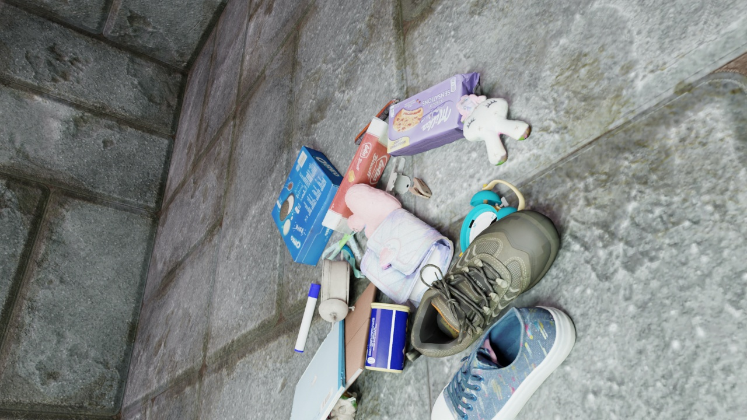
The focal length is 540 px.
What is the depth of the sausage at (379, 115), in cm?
110.2
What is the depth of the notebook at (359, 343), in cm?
88.2
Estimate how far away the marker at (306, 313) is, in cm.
111.3
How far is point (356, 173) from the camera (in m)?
0.986
